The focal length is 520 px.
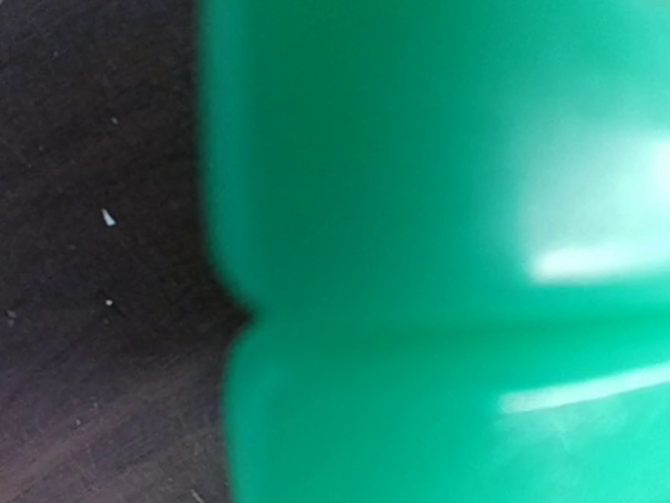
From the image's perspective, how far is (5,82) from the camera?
0.352 ft

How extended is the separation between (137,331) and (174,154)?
0.152 feet

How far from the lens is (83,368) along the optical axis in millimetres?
125

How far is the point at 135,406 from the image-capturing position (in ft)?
0.426

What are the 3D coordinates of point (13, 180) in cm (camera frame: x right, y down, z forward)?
(-8.1, -1.8, 11.2)

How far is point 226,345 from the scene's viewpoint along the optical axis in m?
0.132

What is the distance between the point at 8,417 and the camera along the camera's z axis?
4.81 inches

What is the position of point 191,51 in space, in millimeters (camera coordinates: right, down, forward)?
(-35, -49, 117)

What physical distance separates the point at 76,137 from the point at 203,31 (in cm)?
4.1

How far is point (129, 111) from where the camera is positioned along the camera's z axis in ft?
0.381

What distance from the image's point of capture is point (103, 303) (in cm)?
12.3

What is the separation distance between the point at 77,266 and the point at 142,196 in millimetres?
25

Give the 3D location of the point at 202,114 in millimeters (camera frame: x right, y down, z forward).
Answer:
(-32, -33, 120)

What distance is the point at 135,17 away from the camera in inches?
4.40

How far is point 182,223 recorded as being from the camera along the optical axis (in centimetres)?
12.4

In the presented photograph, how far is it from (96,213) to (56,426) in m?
0.062

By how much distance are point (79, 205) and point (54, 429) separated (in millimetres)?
64

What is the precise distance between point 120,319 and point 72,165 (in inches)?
1.61
